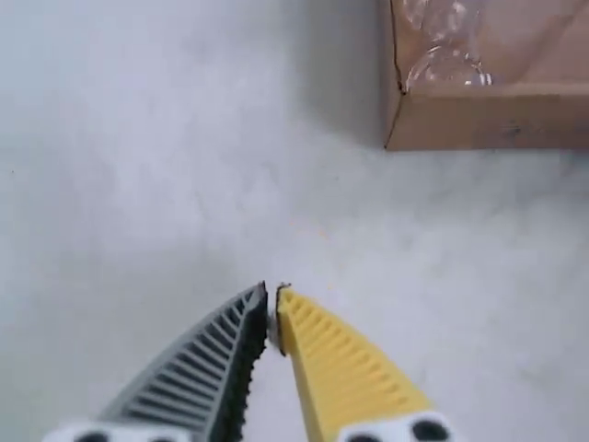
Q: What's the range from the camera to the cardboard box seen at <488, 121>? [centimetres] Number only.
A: 15.7
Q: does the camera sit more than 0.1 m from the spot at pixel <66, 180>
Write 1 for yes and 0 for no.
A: 1
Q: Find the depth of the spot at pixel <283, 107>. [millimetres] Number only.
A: 188
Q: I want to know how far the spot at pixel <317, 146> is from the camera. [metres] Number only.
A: 0.184
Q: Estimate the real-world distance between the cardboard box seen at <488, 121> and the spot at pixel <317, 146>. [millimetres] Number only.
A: 69
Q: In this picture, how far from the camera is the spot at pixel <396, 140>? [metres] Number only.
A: 0.172
